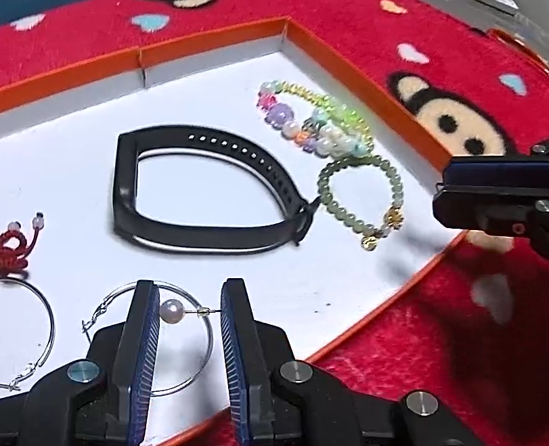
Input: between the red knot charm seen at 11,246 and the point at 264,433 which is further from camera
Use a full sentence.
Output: Of the red knot charm seen at 11,246 and the point at 264,433, the one farther from the camera is the red knot charm seen at 11,246.
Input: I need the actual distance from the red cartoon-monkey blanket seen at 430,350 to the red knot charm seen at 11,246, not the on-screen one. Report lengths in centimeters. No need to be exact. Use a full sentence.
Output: The red knot charm seen at 11,246 lies at a distance from the red cartoon-monkey blanket seen at 430,350 of about 20 cm.
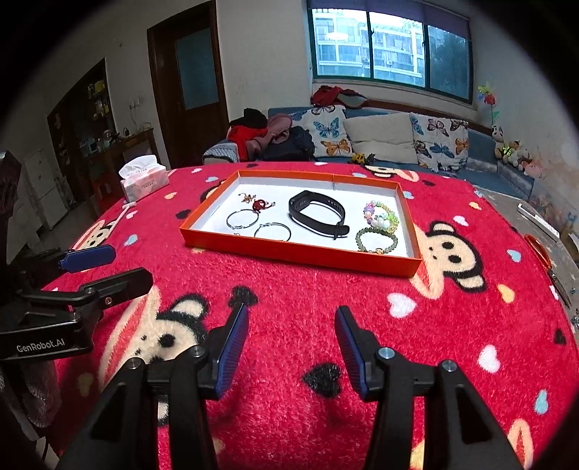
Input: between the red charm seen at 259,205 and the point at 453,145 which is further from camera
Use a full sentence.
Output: Of the red charm seen at 259,205 and the point at 453,145, the one farther from the camera is the point at 453,145.
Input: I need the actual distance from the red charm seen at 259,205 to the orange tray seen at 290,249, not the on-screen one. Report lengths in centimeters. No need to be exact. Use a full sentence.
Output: The orange tray seen at 290,249 lies at a distance from the red charm seen at 259,205 of about 14 cm.
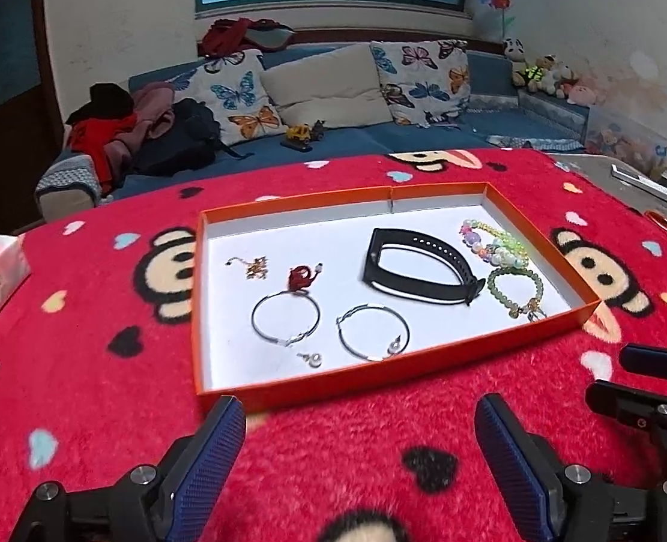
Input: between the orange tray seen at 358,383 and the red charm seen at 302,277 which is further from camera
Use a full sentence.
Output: Of the orange tray seen at 358,383 and the red charm seen at 302,277, the one farther from the camera is the red charm.
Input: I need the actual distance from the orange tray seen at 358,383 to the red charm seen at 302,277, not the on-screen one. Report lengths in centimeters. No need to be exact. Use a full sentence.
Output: The red charm seen at 302,277 lies at a distance from the orange tray seen at 358,383 of about 10 cm.
